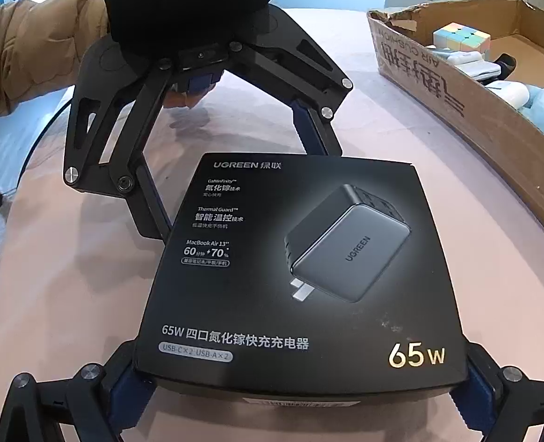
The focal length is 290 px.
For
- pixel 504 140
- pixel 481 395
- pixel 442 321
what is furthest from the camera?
pixel 504 140

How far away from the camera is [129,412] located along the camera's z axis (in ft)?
0.230

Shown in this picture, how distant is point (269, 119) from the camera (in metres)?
0.256

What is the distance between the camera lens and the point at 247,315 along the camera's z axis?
0.086 meters

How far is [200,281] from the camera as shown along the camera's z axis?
96 millimetres

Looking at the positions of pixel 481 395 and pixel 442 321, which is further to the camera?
pixel 442 321

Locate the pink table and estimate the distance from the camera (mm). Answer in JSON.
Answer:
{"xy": [462, 210], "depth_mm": 179}

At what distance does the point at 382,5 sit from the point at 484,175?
1.732m

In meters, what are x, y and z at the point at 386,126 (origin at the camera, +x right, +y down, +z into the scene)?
(0.104, -0.088, 0.246)

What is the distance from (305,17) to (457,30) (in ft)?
1.522

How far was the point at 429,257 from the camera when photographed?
0.320 ft

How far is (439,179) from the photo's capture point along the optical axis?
199 mm

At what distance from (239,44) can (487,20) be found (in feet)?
1.434

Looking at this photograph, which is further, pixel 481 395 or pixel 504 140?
pixel 504 140

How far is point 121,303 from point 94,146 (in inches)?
3.36

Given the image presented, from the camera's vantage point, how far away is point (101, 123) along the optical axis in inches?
4.72

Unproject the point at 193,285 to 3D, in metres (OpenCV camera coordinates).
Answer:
(-0.027, 0.022, 0.095)

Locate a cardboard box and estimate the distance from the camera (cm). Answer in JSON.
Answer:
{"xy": [509, 135], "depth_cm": 16.1}

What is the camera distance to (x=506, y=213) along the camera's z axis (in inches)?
6.88
